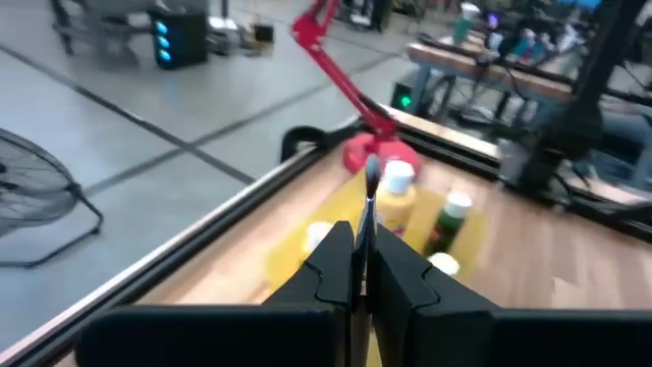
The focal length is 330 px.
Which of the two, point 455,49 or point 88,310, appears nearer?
point 88,310

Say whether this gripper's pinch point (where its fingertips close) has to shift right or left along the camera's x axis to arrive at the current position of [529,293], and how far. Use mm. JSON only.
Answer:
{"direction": "right", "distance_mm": 257}

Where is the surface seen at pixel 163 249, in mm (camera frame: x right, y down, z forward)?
(-194, 75, 388)

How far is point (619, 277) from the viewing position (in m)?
0.484

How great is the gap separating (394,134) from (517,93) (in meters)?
1.232

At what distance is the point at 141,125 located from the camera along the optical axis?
2.211 m

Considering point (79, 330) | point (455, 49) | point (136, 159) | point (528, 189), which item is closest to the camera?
point (79, 330)

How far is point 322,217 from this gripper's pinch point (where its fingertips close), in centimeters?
30.7

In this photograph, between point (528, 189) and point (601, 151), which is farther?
point (601, 151)

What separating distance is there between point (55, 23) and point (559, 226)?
3.937 meters

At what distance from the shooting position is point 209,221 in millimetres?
435

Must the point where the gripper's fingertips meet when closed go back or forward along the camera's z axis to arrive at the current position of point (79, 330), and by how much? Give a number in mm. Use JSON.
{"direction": "forward", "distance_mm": 194}

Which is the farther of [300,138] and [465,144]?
[465,144]

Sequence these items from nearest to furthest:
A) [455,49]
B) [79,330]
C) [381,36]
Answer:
[79,330] → [455,49] → [381,36]

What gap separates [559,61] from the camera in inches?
66.74

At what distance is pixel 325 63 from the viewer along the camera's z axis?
0.512m

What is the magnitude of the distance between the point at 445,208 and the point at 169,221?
145.4cm

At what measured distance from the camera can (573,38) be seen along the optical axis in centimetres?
170.2

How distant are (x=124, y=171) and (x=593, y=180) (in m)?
2.015

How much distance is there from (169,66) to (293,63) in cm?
133.1

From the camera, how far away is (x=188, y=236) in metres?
0.410

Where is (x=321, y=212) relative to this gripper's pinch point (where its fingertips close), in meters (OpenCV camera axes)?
(-0.018, 0.014, 0.304)

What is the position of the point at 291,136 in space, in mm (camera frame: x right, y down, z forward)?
(-68, -94, 623)

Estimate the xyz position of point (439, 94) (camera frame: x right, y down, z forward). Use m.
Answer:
(0.823, -0.677, 2.429)

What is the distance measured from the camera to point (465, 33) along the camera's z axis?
6.084 feet

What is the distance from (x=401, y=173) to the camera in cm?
31.6

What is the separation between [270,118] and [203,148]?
647 millimetres
